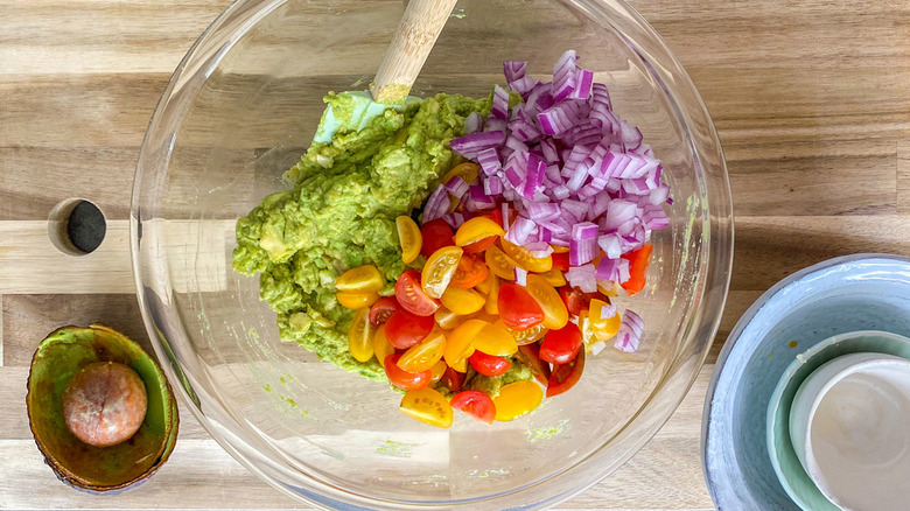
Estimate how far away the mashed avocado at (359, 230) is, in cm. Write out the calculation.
Endpoints: (458, 94), (350, 372)
Physical size ≈ 11.8 cm
Size in pixels = √((458 − 350)² + (372 − 94)²) = 298 px
Focal length ≈ 780 px
Distance from the camera = focal length × physical size ÷ size in pixels = 780 × 11.8 ÷ 298 = 30.9 cm
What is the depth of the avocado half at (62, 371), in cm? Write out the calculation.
Endpoints: (102, 325), (102, 494)
Physical size ≈ 7.7 cm
Size in pixels = 494 − 325 = 169 px
Distance from the camera = focal length × physical size ÷ size in pixels = 780 × 7.7 ÷ 169 = 35.5 cm
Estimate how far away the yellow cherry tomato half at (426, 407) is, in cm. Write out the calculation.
Endpoints: (403, 396), (453, 420)
Physical size ≈ 2.2 cm
Size in pixels = √((453 − 403)² + (420 − 396)²) = 55 px
Distance from the camera = focal length × physical size ÷ size in pixels = 780 × 2.2 ÷ 55 = 31.2 cm
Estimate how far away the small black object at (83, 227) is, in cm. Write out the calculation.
Endpoints: (84, 199), (84, 254)
Physical size ≈ 2.7 cm
Size in pixels = 254 − 199 = 55 px
Distance from the camera = focal length × physical size ÷ size in pixels = 780 × 2.7 ÷ 55 = 38.3 cm
